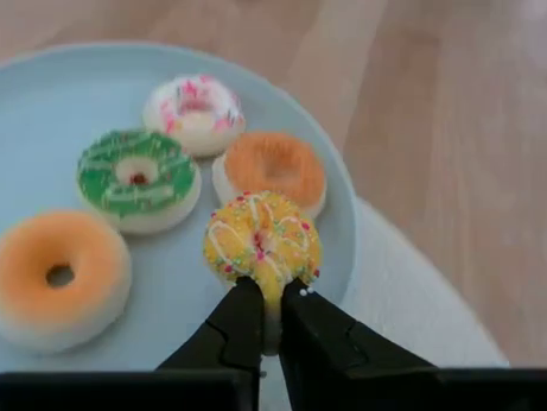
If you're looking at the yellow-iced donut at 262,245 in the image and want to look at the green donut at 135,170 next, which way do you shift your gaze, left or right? left
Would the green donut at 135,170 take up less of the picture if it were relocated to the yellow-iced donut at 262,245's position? no
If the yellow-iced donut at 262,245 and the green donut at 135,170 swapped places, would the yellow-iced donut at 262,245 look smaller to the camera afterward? yes
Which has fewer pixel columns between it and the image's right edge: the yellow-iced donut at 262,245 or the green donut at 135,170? the yellow-iced donut
